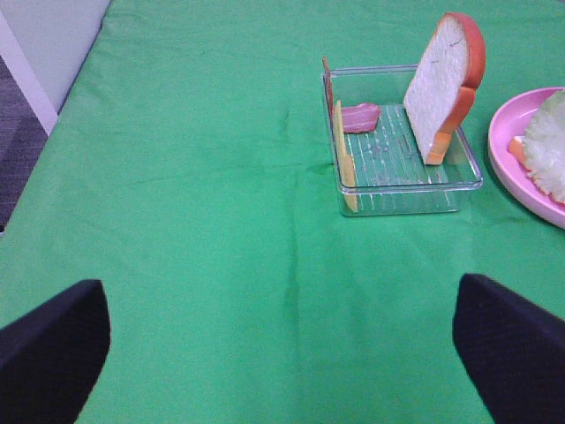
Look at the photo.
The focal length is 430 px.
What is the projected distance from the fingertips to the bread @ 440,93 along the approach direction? 349 millimetres.
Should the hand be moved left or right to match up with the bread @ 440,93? Right.
